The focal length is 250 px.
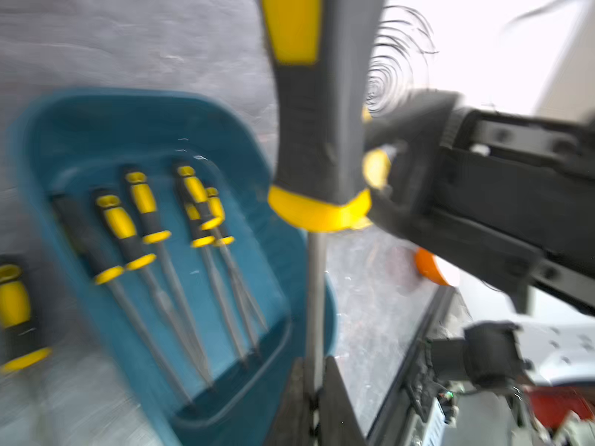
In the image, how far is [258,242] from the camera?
28.1 cm

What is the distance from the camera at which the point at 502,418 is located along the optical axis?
0.57 metres

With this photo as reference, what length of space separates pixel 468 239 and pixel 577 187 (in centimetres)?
4.0

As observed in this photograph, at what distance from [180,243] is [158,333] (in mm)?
71

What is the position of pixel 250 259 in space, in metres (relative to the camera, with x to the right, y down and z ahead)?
(-0.050, 0.037, 0.271)

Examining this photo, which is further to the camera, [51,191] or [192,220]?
[192,220]

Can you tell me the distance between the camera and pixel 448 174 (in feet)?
0.39

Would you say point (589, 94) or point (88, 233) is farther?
point (589, 94)

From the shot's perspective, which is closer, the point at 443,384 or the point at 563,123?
the point at 563,123

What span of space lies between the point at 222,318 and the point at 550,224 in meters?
0.23

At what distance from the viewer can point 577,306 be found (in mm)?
94

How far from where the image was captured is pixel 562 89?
0.47 meters

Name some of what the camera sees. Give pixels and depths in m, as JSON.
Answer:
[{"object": "storage box", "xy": [84, 131], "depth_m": 0.183}]

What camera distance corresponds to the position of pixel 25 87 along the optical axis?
201mm

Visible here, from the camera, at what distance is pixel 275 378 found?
0.726 ft

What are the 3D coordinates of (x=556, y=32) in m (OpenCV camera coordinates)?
(0.503, -0.347, 0.458)

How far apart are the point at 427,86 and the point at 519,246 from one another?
26.11 inches

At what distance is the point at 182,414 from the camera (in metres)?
0.19
